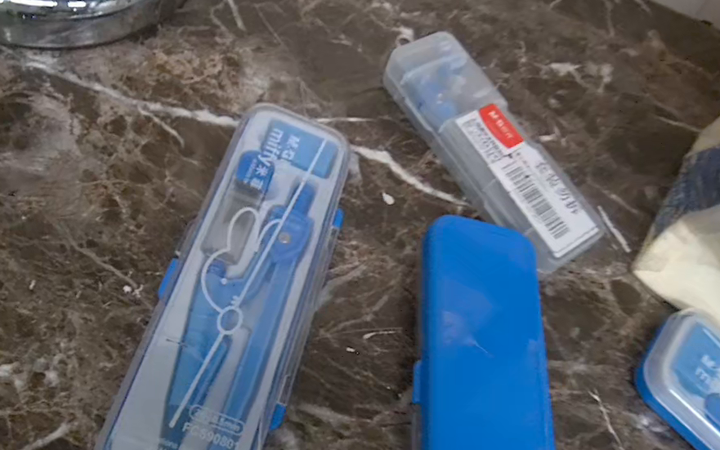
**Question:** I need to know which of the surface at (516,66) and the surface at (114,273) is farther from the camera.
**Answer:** The surface at (516,66).

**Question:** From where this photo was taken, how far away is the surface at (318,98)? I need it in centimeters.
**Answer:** Roughly 27.6 cm.

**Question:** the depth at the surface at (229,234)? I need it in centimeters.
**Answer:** Roughly 20.9 cm.

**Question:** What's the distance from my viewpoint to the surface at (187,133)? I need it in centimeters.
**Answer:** Roughly 24.4 cm.

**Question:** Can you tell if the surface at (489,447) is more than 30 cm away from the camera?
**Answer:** No.

